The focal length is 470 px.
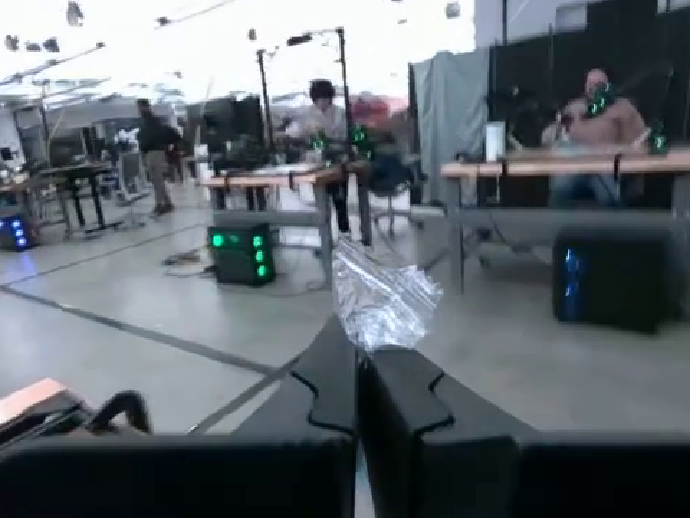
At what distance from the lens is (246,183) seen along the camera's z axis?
3579 millimetres

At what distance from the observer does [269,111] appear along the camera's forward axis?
4.122m

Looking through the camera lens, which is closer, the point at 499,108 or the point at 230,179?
the point at 499,108

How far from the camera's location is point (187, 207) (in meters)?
5.913

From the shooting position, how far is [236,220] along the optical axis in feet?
12.222

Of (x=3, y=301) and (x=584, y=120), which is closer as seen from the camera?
(x=584, y=120)

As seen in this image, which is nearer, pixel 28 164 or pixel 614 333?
pixel 614 333

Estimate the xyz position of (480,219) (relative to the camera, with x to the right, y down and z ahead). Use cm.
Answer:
(82.8, -24.5, 292.6)

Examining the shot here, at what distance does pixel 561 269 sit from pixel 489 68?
282.4 centimetres

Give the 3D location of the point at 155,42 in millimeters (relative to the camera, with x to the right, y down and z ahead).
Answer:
(-2101, -2401, 4977)

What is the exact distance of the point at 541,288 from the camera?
2998 mm

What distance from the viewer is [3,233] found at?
17.786 ft

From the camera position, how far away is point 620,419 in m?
1.795

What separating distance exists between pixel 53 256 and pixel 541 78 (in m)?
5.415

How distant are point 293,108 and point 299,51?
469 millimetres

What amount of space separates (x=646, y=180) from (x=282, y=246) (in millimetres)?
2685

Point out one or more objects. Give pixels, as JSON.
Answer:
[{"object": "wrapped toothbrush", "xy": [381, 305]}]

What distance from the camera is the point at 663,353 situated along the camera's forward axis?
86.39 inches
